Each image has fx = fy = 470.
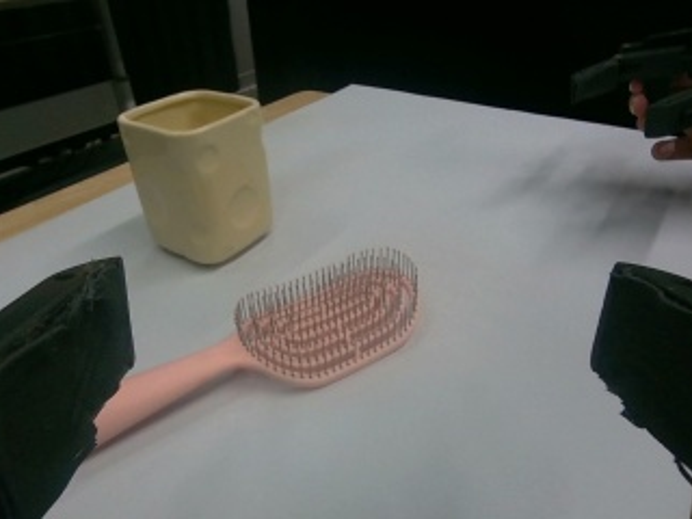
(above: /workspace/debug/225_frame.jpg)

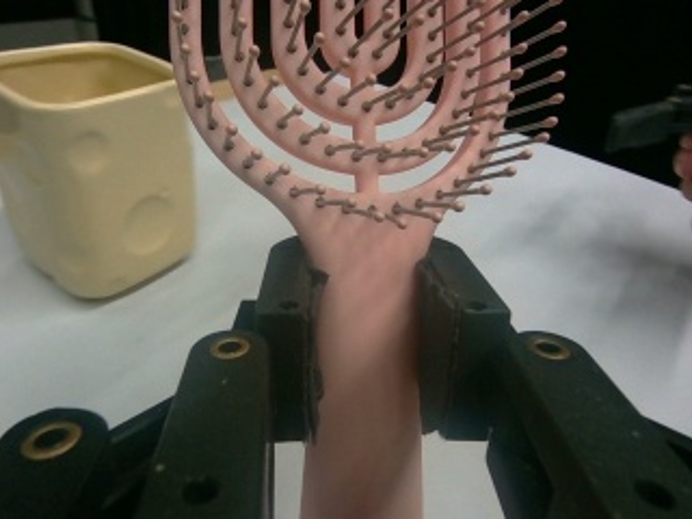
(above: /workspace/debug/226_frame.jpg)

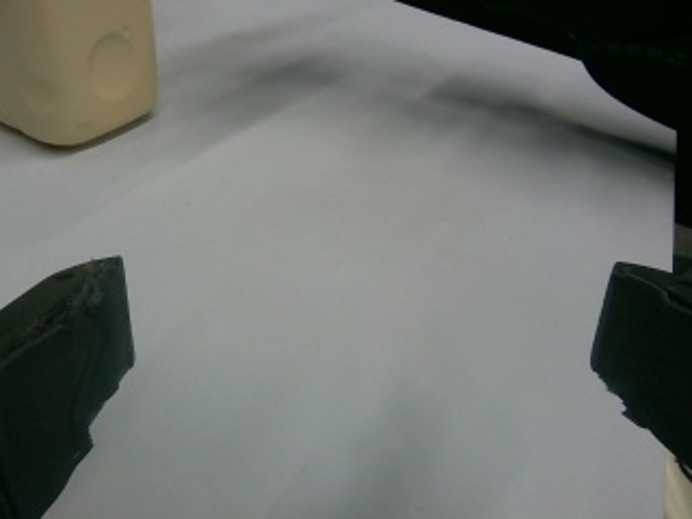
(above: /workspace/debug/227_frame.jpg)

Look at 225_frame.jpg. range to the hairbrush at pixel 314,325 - 11.5 inches.
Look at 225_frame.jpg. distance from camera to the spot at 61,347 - 2.6 inches.
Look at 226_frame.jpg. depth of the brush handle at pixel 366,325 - 3.6 inches.
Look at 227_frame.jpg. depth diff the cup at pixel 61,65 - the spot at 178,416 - 2.3 inches.
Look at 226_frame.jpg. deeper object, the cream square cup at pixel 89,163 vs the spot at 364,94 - The cream square cup at pixel 89,163.
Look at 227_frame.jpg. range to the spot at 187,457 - 5.8 inches.
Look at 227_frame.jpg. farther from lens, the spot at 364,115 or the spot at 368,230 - The spot at 364,115.
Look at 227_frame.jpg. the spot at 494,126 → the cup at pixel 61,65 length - 11.5 inches.
